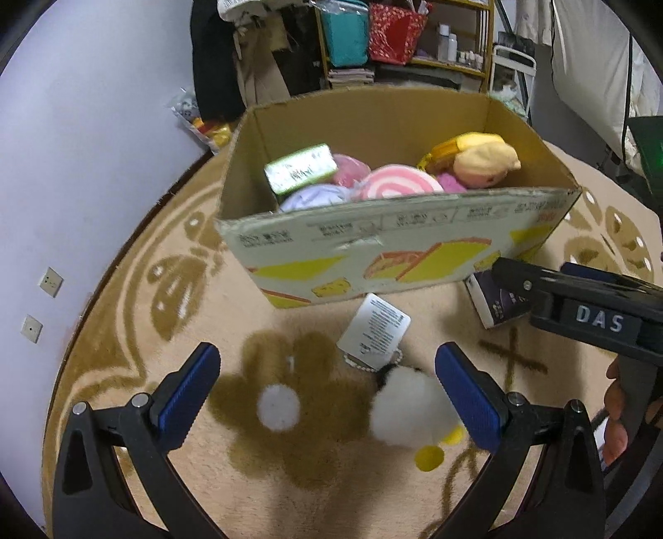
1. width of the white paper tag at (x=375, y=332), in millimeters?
Looks like 40mm.
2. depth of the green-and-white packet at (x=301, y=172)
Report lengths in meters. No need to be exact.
Estimated at 0.18m.
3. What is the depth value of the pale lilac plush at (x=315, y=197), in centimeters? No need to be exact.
It's roughly 15cm from the lens.
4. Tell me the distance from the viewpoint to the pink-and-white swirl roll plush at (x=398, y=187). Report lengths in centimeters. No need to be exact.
That's 17cm.
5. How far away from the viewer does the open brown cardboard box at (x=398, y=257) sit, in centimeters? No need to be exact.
The camera is 16cm from the open brown cardboard box at (x=398, y=257).
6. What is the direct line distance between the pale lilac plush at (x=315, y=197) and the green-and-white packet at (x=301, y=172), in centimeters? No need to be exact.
Straight line: 5cm.
